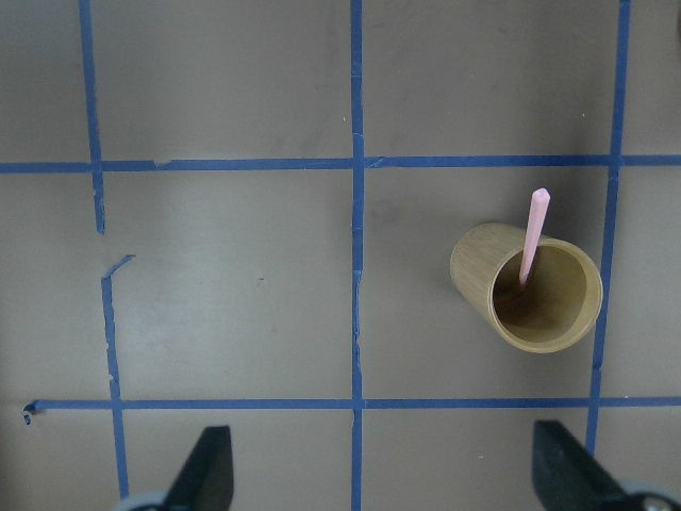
Query: Please verify whether the lens is less than 0.8 metres from the spot at (395,213).
(A) Yes
(B) No
Result: (A)
Query: Using depth, how far is the spot at (244,349) from the spot at (330,351)?
(A) 0.187 metres
(B) 0.127 metres
(C) 0.086 metres
Result: (C)
Query: does the camera sit more than 0.68 metres from the spot at (164,439)
(A) Yes
(B) No
Result: (B)
